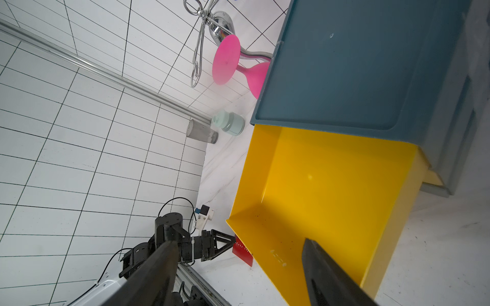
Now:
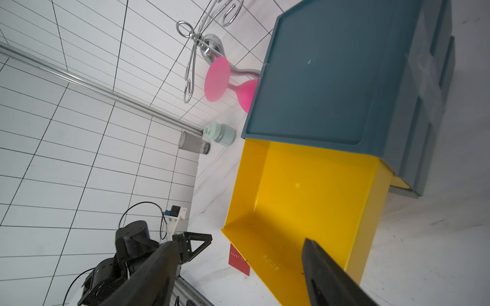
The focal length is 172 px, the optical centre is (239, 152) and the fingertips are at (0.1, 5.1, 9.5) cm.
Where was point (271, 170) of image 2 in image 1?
[282, 160]
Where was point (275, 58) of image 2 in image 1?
[291, 35]
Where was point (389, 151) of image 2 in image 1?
[430, 137]
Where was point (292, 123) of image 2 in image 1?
[309, 106]
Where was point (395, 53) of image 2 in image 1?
[447, 18]
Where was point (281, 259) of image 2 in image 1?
[289, 255]
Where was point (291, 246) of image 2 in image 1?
[299, 242]
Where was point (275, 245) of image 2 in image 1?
[282, 239]
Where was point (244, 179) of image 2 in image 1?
[251, 168]
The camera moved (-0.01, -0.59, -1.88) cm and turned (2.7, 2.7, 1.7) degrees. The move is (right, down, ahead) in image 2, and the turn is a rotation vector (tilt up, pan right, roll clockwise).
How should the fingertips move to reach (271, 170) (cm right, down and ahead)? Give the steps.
In image 1: (282, 160)
Lens distortion: small
With the camera's turn undone = (282, 160) rotated by (-2.7, -2.7, -1.7) degrees = (274, 167)
Shift in x = 274 - 271 = 3 px, too small to triangulate
Depth by eye ≈ 30.4 cm
Right of the camera ≈ 5.8 cm
Down from the camera ≈ 3.0 cm
Offset = (right, down, depth) - fingertips = (5.8, 3.0, 30.4) - (0.1, 5.1, 9.5) = (5.7, -2.1, 20.9) cm
Between the fingers? no
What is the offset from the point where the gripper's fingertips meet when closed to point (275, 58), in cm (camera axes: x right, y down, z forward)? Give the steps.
In image 1: (291, 35)
Lens distortion: small
With the camera's turn undone = (291, 35) rotated by (-2.7, -2.7, -1.7) degrees = (278, 47)
Shift in y = 47 - 58 = -11 px
Pixels from centre = 47 - 152 = -105 px
Depth = (focal length * move down - pixels from centre * move ahead) / shift = (172 * (-0.59) - (-105) * (-1.88)) / (-11) = (-101.48 - 197.4) / (-11) = -298.88 / (-11) = 27.2 cm
Right of the camera ≈ 5.7 cm
Down from the camera ≈ -14.1 cm
Offset = (right, down, depth) - fingertips = (5.7, -14.1, 27.2) - (0.1, 5.1, 9.5) = (5.6, -19.2, 17.7) cm
Between the fingers? no
